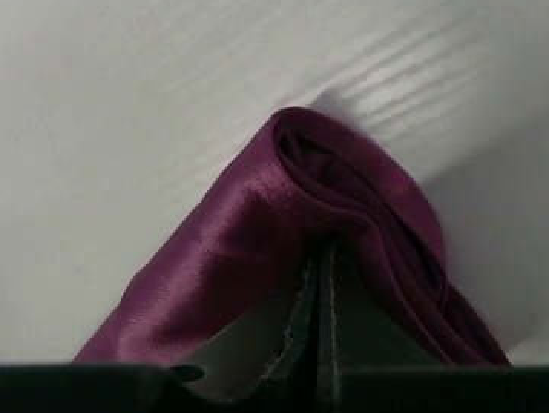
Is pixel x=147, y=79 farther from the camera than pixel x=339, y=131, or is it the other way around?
pixel x=147, y=79
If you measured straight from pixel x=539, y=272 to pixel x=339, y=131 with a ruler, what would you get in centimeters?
5.6
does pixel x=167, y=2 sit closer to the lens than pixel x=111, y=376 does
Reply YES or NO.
NO
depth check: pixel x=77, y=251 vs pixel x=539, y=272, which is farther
pixel x=77, y=251
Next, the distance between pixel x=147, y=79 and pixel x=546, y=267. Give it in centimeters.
11.0
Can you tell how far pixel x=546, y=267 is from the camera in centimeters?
13.2
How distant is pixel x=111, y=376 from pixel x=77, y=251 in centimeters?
16.6
